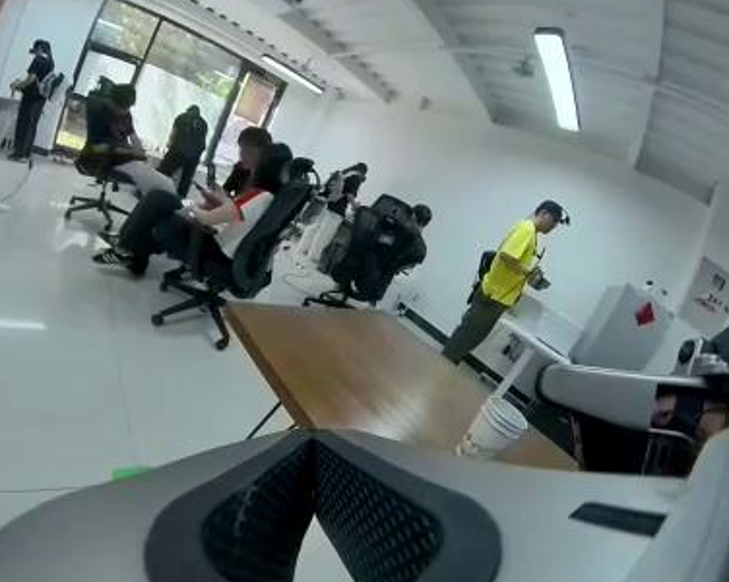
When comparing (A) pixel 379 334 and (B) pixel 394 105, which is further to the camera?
(B) pixel 394 105

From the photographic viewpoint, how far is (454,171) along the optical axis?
3747mm

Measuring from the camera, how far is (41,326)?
2.801 feet

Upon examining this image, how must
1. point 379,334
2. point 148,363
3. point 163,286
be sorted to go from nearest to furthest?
point 379,334
point 148,363
point 163,286

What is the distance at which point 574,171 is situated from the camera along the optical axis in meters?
2.93

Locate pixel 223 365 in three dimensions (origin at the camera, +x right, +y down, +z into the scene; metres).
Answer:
(-0.729, 0.404, 1.408)

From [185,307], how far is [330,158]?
4.37 meters

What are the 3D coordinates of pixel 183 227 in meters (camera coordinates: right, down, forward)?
(-0.939, -0.330, 1.326)

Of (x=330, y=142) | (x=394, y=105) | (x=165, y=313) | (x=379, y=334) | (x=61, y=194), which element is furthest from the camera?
(x=330, y=142)

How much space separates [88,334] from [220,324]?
28.16 inches

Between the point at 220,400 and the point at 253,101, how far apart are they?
201.60 inches

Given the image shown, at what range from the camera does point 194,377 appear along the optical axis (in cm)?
122.2

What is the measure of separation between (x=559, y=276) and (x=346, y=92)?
15.402ft

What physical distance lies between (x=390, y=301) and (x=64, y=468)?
3.16 m

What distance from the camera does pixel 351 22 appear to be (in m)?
2.67

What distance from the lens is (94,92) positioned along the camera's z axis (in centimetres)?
142.0

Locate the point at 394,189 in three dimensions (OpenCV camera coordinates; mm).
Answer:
(470, -1504, 4236)

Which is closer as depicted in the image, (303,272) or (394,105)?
(303,272)

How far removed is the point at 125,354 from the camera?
3.523 ft

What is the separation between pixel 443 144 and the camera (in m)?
3.87

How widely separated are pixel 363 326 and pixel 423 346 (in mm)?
217

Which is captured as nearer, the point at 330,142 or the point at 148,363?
the point at 148,363

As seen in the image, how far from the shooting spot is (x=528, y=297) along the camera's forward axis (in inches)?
95.78
